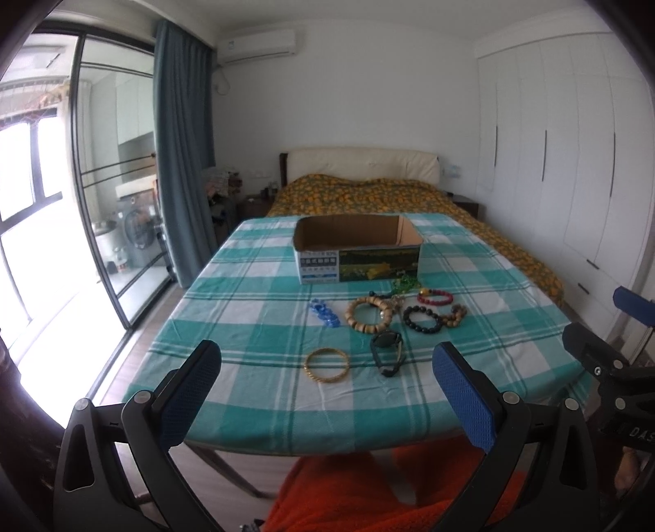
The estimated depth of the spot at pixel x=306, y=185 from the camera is 230.2 centimeters.
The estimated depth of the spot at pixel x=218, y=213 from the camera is 223.6 centimeters.
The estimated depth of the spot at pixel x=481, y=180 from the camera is 252.5 centimeters.
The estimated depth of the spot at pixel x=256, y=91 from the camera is 214.5 centimeters.
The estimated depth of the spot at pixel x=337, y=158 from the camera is 240.1 centimeters.
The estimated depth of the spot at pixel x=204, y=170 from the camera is 237.4 centimeters.
